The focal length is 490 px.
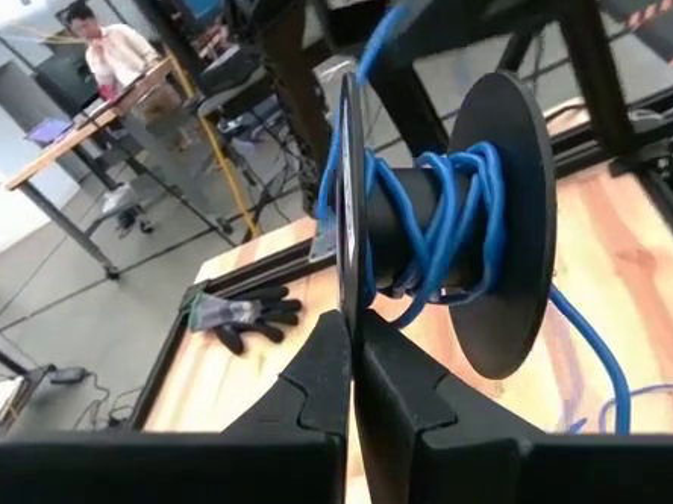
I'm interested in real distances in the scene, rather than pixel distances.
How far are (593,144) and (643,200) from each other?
11.5 cm

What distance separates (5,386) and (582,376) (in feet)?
10.029

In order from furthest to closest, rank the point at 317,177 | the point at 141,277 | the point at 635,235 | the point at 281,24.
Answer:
1. the point at 141,277
2. the point at 317,177
3. the point at 635,235
4. the point at 281,24

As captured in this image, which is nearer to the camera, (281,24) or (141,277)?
(281,24)

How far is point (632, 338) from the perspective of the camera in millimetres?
452

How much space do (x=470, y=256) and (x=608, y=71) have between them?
0.549 metres

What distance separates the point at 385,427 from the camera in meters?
0.075

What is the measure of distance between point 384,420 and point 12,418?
3.075m

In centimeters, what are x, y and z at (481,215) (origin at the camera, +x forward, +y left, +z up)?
(12.2, -3.5, 0.9)

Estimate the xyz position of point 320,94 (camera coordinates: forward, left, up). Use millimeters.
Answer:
(575, 20, 185)

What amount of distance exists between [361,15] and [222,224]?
273.1cm

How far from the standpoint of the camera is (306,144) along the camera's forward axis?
60.4 centimetres

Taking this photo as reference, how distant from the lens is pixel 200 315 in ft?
2.675

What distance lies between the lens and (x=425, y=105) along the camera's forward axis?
1093 millimetres

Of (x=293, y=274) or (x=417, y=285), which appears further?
(x=293, y=274)

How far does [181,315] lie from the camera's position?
2.916 ft

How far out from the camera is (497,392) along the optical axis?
485mm

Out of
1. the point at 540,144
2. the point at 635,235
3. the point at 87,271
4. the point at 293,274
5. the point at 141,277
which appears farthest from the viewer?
the point at 87,271

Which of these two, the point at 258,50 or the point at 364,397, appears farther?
the point at 258,50

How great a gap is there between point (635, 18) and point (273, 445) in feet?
8.799

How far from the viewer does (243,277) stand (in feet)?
2.911

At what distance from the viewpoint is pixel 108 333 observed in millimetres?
2797

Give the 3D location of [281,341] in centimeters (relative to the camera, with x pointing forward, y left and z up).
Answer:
(72.0, 8.3, -13.2)
